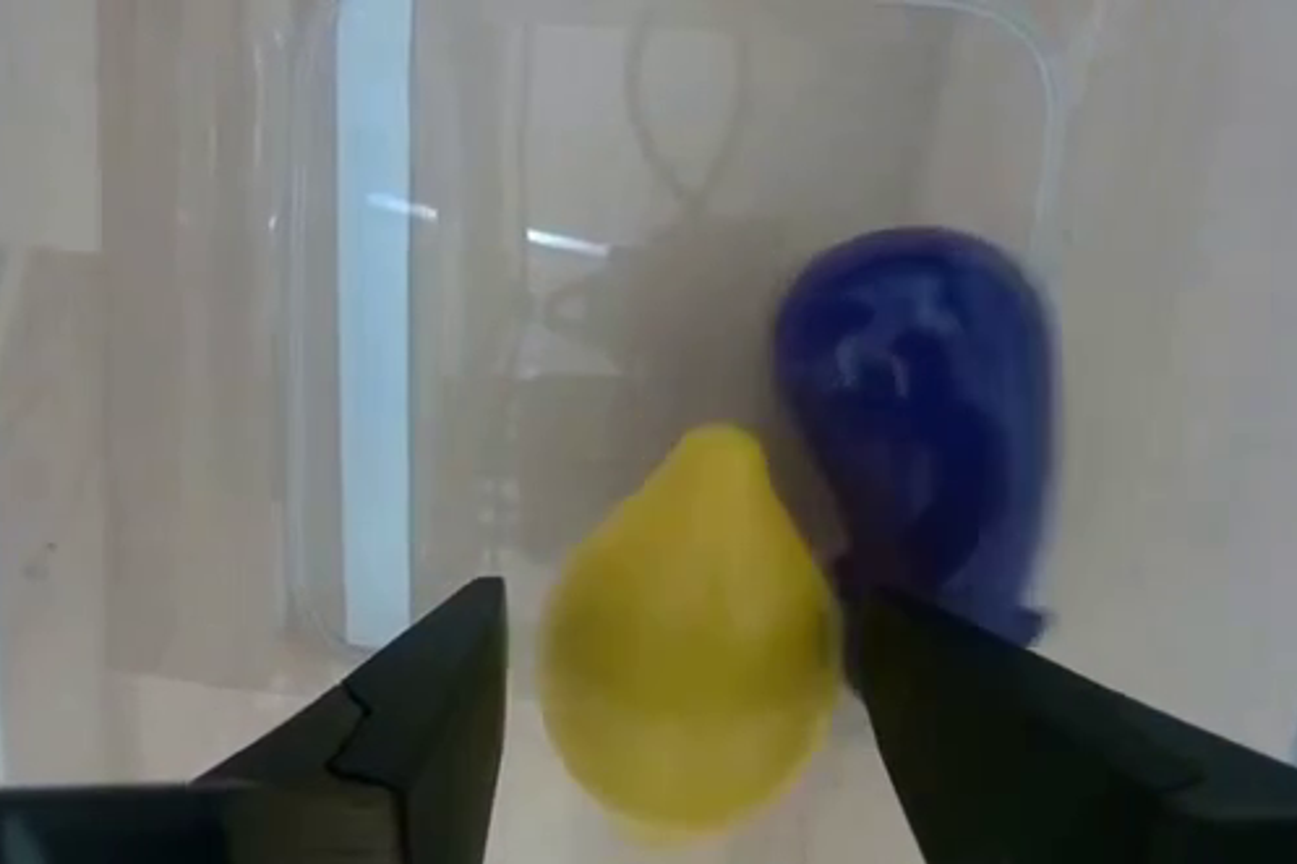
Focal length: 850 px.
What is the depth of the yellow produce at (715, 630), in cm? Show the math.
True size ≈ 4.6 cm
Endpoints: (575, 777), (803, 540)
Size in the image = √((803 − 575)² + (777 − 540)²) = 329 px
Distance = focal length × true size / size in the image = 850 × 4.6 / 329 = 11.9 cm
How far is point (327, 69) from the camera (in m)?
0.136
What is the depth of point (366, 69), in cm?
13.5
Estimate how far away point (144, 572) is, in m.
0.157
